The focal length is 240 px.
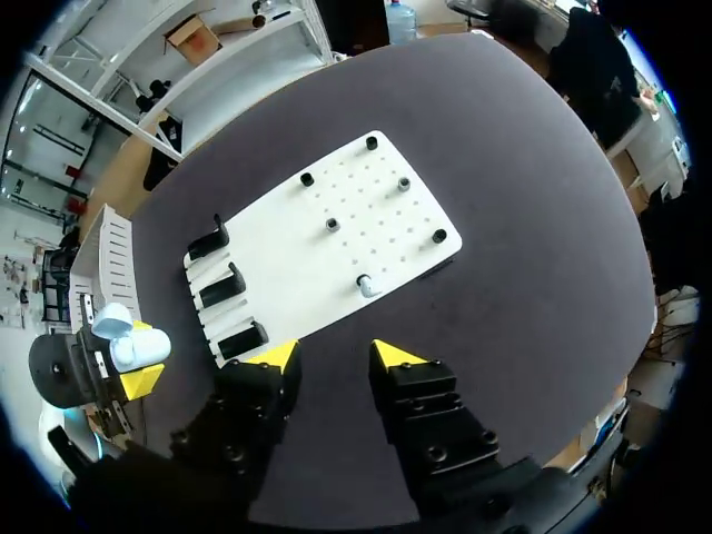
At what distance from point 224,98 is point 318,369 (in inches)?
68.70

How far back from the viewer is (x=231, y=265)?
0.675 ft

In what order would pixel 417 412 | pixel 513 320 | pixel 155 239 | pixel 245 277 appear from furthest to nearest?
pixel 155 239, pixel 245 277, pixel 513 320, pixel 417 412

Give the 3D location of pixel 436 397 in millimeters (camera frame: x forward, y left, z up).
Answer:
(70, -34, -50)

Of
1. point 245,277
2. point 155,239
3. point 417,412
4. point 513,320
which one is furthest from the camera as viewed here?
point 155,239

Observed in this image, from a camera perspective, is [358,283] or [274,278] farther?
[274,278]

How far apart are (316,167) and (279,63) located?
1564 mm

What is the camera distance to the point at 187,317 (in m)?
0.26

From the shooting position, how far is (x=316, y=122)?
26.6 centimetres

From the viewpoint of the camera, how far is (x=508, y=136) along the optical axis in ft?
0.69

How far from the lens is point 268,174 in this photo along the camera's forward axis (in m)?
0.27

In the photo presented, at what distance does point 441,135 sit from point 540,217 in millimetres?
148

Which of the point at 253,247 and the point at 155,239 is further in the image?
the point at 155,239

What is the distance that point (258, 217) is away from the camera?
0.819 ft

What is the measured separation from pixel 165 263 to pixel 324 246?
0.26 metres

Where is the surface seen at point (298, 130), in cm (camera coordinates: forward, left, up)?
(26.9, 5.7, 16.7)

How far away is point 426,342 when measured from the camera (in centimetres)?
19.7

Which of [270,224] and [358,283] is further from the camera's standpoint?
[270,224]

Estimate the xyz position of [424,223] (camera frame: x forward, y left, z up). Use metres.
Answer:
(0.212, -0.078, 0.034)

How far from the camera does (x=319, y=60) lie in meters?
1.07

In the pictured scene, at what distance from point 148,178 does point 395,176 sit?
187.6 cm

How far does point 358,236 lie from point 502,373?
202mm

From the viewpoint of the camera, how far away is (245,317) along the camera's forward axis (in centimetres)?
23.3
